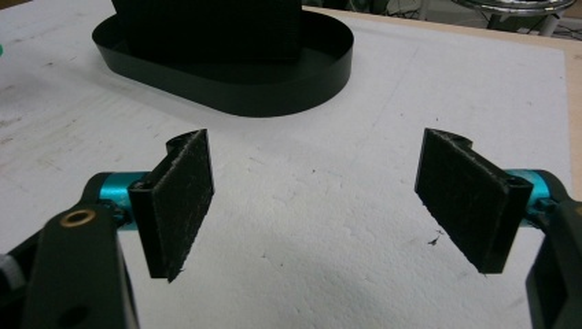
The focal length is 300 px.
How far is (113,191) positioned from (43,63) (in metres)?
0.38

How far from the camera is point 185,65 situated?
316 mm

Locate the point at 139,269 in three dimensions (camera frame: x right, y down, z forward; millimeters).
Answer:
(-79, 55, 155)

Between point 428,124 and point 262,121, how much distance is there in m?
0.13

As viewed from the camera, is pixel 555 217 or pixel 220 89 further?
pixel 220 89

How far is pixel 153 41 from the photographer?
1.016 feet

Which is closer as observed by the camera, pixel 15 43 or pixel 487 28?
pixel 15 43

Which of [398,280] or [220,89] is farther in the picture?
[220,89]

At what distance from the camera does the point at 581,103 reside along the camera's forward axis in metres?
0.23

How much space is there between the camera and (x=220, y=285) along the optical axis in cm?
14.6

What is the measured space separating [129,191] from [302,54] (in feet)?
0.91

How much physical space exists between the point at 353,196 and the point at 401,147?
5.7 cm

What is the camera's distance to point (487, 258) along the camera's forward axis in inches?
3.00

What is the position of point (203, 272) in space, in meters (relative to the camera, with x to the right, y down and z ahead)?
(-0.044, 0.055, 0.151)

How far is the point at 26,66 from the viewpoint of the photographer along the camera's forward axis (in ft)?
1.12

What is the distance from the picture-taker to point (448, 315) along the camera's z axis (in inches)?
5.10

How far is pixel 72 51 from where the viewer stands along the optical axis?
1.200 feet
